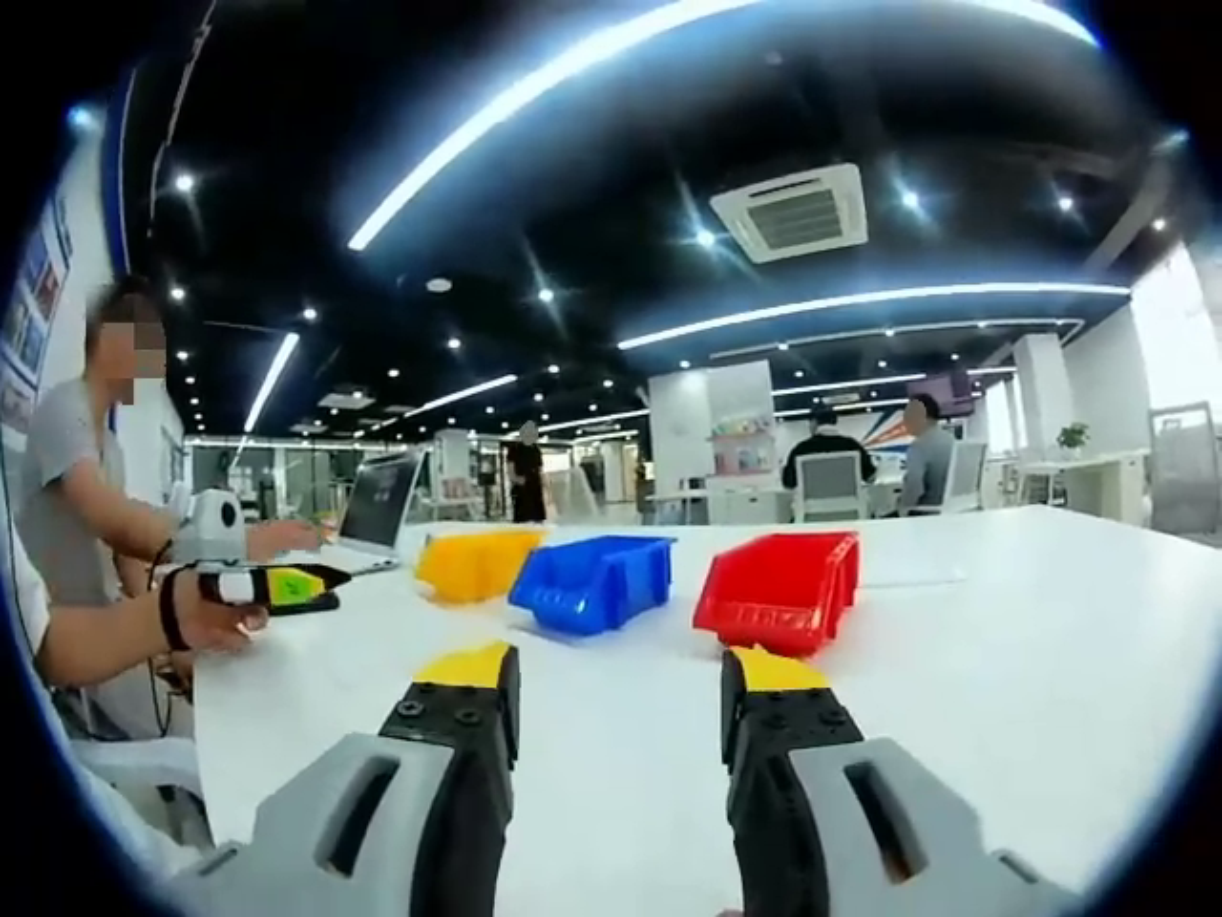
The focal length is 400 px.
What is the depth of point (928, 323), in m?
3.813
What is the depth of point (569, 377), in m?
5.251
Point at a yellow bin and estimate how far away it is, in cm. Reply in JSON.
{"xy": [468, 568], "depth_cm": 48.6}
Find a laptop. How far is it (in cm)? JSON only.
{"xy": [367, 549], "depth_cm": 73.7}
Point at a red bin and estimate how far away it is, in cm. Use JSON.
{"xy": [778, 593], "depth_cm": 40.1}
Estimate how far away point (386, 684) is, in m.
0.244
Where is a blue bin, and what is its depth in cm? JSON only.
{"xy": [596, 597], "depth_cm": 36.2}
